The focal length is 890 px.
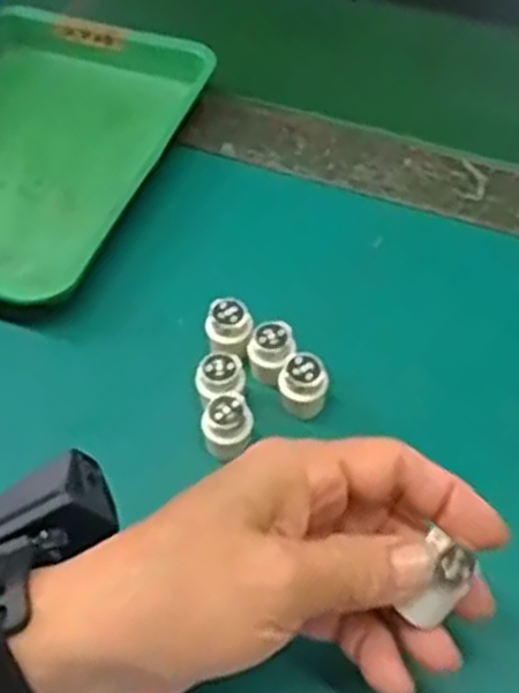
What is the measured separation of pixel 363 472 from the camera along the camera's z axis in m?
0.300

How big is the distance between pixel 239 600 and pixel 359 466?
0.209 ft

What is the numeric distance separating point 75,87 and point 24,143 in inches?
2.28

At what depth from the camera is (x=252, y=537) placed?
0.882 feet

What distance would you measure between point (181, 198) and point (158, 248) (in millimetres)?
38

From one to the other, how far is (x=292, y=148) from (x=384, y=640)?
0.983 feet

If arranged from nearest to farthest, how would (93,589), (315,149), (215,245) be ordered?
(93,589), (215,245), (315,149)

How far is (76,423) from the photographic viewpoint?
426 millimetres

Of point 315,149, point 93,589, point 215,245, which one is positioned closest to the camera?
point 93,589

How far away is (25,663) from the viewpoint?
26.3cm

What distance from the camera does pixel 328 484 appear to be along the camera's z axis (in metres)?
0.293

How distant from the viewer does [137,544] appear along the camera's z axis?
0.903ft

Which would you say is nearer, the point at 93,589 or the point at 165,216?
the point at 93,589

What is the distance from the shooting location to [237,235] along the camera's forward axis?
1.546 ft

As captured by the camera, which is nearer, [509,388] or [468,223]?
[509,388]

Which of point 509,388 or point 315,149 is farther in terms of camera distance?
point 315,149

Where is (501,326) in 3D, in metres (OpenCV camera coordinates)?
(0.118, -0.010, 0.440)

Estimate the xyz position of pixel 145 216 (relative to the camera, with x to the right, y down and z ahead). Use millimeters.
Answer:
(-62, -71, 481)

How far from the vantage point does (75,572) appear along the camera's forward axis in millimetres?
277

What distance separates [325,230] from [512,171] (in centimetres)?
11.8

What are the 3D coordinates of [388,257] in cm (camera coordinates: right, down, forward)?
(6.8, -4.7, 46.7)

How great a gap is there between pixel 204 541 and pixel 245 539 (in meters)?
0.012

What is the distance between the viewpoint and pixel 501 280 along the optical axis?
1.498 feet
